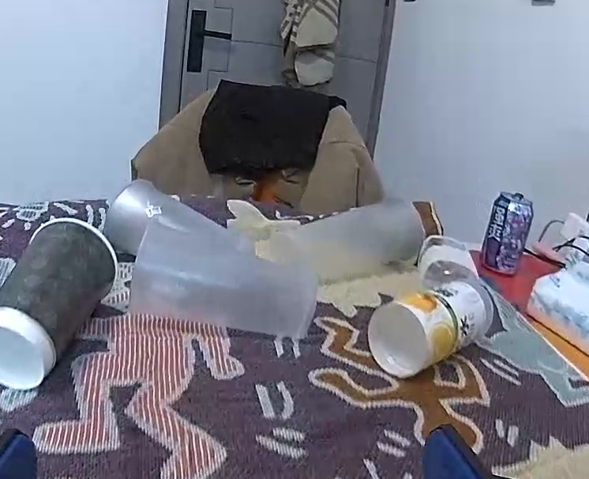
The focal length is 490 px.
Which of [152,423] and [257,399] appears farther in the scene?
[257,399]

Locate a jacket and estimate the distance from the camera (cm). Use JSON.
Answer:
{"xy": [268, 145], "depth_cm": 112.5}

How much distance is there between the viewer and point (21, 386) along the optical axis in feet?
0.984

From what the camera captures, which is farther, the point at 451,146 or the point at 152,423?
the point at 451,146

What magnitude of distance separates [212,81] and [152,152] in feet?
2.430

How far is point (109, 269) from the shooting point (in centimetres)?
39.9

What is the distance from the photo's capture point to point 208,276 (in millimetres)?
411

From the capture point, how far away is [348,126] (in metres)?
1.103

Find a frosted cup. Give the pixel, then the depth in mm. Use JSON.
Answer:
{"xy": [354, 240], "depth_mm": 574}

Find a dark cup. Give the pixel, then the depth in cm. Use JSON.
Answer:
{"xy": [46, 303], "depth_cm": 31.4}

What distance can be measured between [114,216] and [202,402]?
10.02 inches

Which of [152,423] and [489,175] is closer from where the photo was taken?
[152,423]

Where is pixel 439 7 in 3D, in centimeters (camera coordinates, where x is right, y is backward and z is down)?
(55.3, -159.9, -85.9)

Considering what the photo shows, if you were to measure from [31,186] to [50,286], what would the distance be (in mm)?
1599

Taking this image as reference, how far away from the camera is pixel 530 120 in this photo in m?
1.244

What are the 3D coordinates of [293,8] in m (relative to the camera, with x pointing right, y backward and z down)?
(0.019, -1.690, -0.872)

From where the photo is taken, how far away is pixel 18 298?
302 mm

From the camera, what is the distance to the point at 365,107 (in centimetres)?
201.1

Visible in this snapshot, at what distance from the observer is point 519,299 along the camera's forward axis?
62.4 cm

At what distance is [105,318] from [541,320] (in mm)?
513

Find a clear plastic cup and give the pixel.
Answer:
[220,292]
